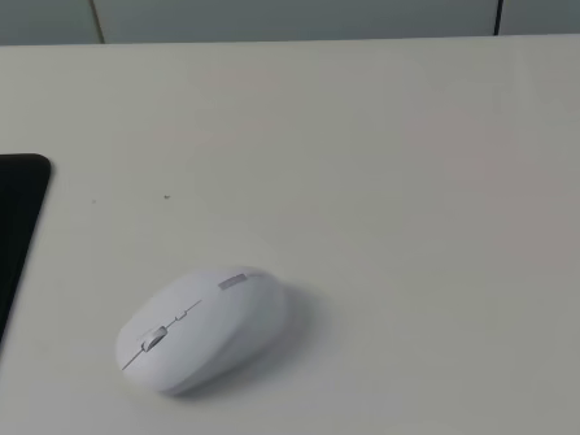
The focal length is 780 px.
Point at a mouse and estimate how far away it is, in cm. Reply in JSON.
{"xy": [213, 318], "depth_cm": 42.3}
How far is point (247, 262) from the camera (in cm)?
49.7
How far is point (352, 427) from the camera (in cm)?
41.6
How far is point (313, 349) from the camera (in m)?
0.45
